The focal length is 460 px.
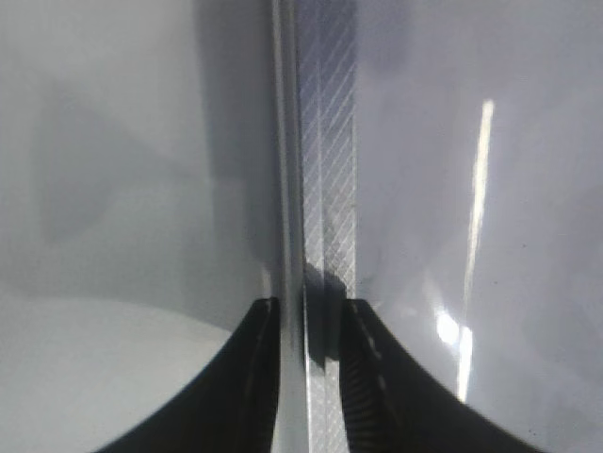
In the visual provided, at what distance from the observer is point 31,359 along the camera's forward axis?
0.101 meters

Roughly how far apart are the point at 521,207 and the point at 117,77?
4.59 inches

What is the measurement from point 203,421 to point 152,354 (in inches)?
1.92

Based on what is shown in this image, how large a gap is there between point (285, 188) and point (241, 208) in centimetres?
1.2

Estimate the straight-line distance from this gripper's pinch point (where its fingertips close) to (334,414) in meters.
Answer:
0.027

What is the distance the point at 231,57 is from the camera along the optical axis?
0.102m

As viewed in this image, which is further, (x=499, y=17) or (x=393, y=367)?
(x=499, y=17)

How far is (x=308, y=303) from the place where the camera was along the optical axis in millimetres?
121

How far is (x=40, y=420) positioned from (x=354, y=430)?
70 millimetres

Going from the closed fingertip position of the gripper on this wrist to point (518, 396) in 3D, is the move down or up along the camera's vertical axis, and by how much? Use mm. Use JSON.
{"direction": "down", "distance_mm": 30}

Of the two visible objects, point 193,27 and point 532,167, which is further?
point 532,167

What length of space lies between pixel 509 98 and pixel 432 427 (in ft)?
0.315

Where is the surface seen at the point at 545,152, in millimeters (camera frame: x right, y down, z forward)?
(72, -17, 139)

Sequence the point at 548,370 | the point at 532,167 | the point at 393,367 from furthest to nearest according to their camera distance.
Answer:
the point at 548,370 → the point at 532,167 → the point at 393,367

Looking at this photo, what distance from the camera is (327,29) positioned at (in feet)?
0.347

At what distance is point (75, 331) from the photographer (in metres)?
0.103

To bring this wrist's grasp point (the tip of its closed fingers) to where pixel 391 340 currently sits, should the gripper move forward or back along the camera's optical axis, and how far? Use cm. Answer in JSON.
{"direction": "back", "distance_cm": 2.5}

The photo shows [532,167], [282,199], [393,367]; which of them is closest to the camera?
[393,367]

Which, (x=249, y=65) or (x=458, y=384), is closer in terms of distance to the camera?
(x=249, y=65)

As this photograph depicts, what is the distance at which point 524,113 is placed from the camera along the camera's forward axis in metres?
0.132

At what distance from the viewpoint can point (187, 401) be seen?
0.074 metres

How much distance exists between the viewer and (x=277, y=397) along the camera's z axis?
11.1 centimetres

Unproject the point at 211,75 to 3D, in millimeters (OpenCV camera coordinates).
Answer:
(-20, -30, 101)

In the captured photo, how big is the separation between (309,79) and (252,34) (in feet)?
0.053

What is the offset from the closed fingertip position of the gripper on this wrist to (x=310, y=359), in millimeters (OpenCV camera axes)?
(0, 5, 6)

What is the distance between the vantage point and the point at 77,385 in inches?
4.18

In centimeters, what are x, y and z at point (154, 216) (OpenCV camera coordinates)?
(-3.3, 0.1, 10.4)
